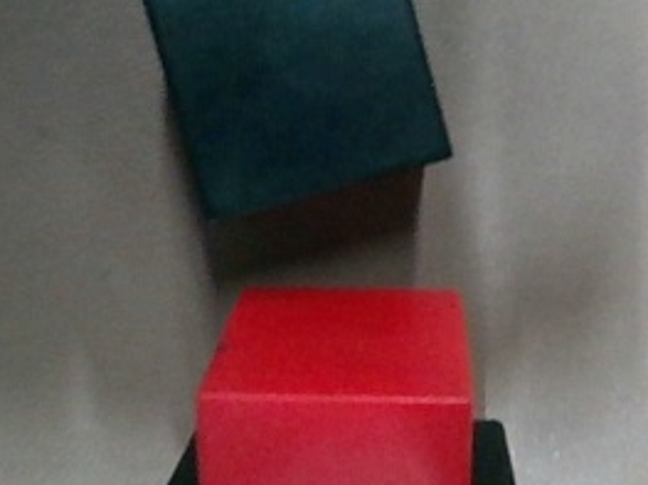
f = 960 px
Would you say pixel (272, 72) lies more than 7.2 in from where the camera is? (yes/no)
No
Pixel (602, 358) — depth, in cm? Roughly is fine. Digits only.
17
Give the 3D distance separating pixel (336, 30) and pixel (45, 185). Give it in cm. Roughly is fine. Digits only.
6
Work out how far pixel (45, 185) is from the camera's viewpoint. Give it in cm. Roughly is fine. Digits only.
16
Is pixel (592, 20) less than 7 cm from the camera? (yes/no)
No
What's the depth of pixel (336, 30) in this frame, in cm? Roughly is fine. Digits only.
12
